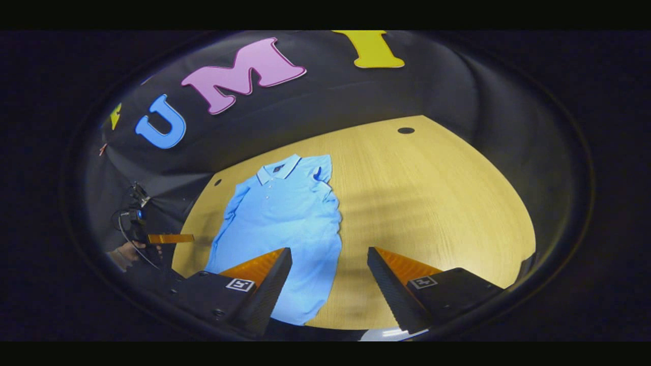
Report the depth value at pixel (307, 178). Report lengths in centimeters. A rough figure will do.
46cm
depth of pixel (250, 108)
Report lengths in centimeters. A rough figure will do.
50cm
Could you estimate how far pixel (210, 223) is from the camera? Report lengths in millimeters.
485mm
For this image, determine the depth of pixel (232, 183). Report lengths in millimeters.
646mm
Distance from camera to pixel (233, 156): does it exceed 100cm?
no
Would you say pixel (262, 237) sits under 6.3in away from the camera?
no
